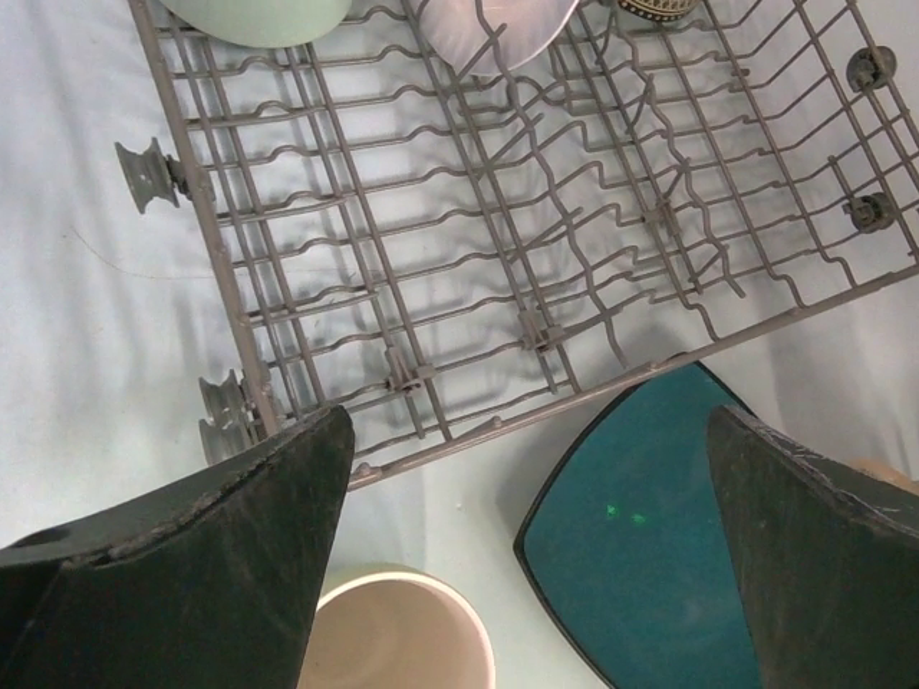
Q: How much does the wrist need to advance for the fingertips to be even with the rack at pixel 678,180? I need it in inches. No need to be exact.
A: Something like 12 in.
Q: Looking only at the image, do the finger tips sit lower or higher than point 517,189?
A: The finger tips are lower in the image.
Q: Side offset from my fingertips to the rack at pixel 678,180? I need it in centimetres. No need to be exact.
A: Something like 11 cm to the right.
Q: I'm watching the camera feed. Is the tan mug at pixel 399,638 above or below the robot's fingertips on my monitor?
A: The tan mug at pixel 399,638 appears below the robot's fingertips in the picture.
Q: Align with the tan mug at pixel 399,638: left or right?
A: Easy: left.
